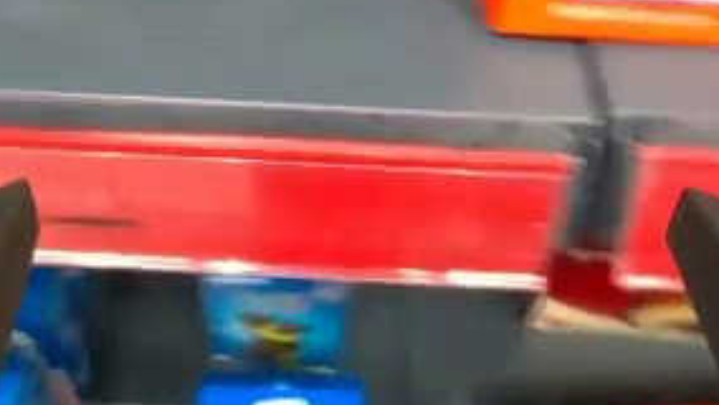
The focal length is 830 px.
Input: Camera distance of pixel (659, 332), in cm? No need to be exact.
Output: 63 cm
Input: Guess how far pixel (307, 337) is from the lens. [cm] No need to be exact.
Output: 57 cm
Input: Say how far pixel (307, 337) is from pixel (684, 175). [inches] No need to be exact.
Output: 15 in
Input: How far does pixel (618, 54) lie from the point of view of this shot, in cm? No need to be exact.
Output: 24 cm
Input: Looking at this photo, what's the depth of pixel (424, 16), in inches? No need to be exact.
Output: 10 in
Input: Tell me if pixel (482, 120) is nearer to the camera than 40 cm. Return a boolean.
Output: True
